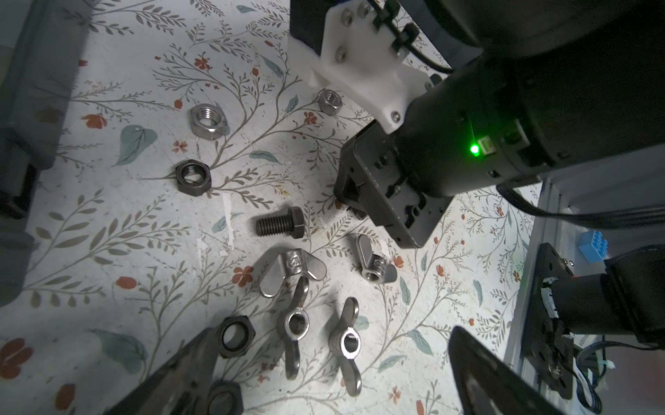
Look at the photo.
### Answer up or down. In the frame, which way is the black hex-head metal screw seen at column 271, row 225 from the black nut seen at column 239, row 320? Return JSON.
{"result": "up"}

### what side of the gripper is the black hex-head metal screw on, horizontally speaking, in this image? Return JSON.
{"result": "left"}

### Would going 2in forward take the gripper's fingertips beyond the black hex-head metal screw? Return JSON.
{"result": false}

